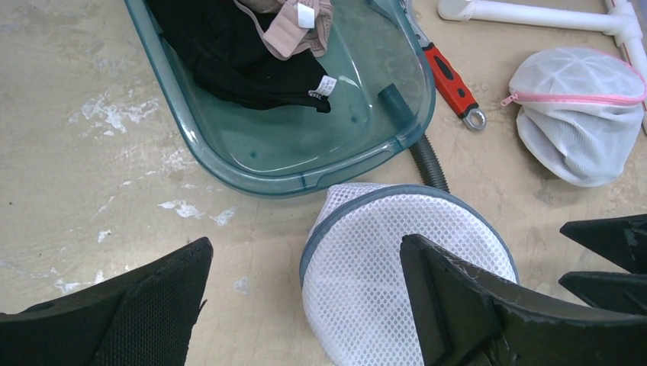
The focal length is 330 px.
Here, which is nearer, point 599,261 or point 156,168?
point 156,168

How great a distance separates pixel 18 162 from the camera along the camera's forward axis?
289 mm

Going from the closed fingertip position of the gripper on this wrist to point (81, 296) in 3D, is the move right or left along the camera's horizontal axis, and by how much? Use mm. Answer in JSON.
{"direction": "left", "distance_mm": 56}

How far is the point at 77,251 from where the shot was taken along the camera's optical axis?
28.7 centimetres

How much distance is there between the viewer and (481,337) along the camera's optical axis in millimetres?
85

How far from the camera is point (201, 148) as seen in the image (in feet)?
0.828

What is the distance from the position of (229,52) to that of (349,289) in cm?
24.1

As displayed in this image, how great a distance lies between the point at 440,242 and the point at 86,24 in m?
0.400

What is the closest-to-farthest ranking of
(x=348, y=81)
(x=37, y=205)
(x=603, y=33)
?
(x=37, y=205), (x=348, y=81), (x=603, y=33)

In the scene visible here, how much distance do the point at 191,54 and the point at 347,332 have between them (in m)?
0.266

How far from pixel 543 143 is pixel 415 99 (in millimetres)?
173

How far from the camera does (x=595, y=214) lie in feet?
1.558

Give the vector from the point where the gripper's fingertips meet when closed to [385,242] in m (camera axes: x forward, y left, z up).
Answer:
(0.100, -0.051, -0.017)

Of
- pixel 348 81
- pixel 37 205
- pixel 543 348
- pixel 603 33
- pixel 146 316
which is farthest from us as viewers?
pixel 603 33

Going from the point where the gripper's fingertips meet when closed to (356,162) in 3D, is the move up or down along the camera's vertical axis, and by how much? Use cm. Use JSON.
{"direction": "up", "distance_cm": 4.6}

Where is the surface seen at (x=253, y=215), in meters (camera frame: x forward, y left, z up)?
(0.336, 0.077, -0.030)

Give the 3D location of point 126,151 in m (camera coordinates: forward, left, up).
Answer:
(0.315, 0.196, 0.034)

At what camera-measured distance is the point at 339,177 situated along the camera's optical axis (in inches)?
11.42

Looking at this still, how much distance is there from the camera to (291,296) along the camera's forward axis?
0.330 meters

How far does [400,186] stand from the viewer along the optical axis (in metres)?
0.241

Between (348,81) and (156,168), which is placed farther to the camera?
(348,81)

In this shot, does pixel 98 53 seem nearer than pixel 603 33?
Yes

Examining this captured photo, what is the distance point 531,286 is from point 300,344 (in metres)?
0.304

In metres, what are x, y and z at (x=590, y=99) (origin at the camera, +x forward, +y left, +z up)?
(0.362, -0.293, 0.097)

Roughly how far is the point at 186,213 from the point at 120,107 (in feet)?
0.407

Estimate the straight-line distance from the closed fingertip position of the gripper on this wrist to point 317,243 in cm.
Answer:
10.1

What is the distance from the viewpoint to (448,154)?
0.423 meters
